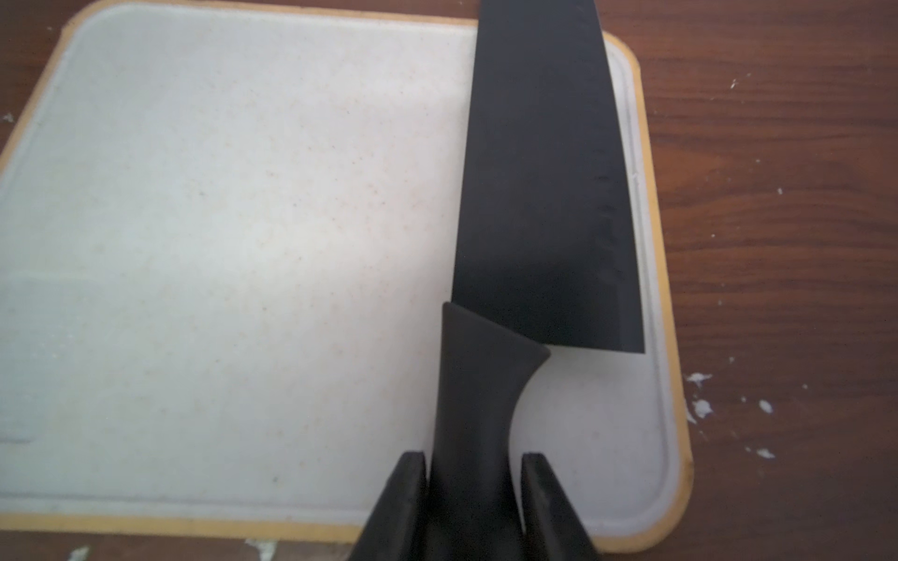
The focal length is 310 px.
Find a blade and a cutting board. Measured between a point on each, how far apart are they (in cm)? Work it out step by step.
Blade: pixel (547, 275), depth: about 11.9 cm
Cutting board: pixel (232, 160), depth: about 13.1 cm
Offset in the image plane: about 13.6 cm
Depth offset = 13.1 - 11.9 = 1.2 cm
Straight-line distance = sqrt(offset in the image plane^2 + depth offset^2) = sqrt(13.6^2 + 1.2^2) = 13.7 cm
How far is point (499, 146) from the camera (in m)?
0.134
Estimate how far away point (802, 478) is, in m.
0.110
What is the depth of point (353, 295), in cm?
11.7
